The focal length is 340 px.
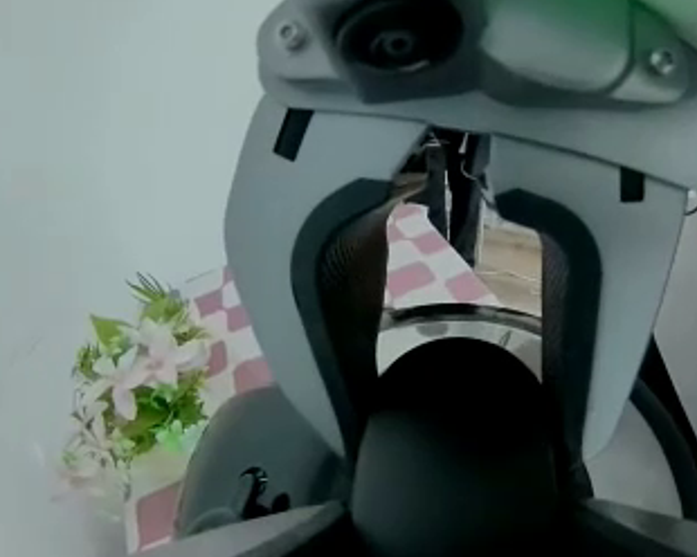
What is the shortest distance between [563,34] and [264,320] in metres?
0.110

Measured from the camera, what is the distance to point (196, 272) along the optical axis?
72.0 cm

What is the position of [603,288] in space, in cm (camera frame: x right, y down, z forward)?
(7.0, 0.1, 7.7)

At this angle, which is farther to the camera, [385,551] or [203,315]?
[203,315]

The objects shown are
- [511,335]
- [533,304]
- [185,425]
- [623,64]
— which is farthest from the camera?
[533,304]

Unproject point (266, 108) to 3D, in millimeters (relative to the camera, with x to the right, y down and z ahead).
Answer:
(-25, -48, 97)

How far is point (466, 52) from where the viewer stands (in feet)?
0.211

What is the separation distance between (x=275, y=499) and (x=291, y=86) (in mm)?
128

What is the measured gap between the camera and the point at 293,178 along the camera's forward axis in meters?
0.097

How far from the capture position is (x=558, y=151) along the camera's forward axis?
0.072m

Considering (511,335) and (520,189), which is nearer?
(520,189)

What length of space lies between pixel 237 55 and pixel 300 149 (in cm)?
82.8

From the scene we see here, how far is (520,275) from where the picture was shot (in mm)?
1527

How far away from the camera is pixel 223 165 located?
753 millimetres

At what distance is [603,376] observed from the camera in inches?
3.18

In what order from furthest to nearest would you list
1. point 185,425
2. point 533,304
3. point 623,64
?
point 533,304 > point 185,425 > point 623,64

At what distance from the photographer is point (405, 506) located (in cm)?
7.1

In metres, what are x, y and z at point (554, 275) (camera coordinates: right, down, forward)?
(0.062, -0.003, 0.091)

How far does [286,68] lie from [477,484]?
11.6 cm

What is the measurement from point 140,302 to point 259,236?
20.13 inches

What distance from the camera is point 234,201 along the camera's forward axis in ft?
0.349

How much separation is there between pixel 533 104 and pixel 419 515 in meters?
0.103

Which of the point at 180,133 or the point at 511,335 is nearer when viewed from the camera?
the point at 511,335
